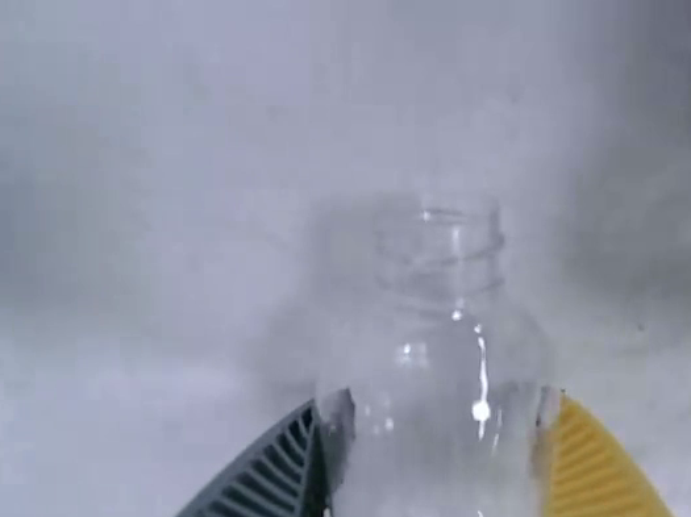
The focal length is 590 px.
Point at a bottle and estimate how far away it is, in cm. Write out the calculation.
Position in the image: (445, 365)
Endpoints: (321, 413), (537, 413)
Size in pixels = 537 - 321 = 216 px
Real size ≈ 4.9 cm
Distance from the camera = focal length * real size / size in pixels = 590 * 4.9 / 216 = 13.4 cm
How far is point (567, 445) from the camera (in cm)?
12.9
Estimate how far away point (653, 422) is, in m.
0.13
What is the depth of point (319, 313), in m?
0.12
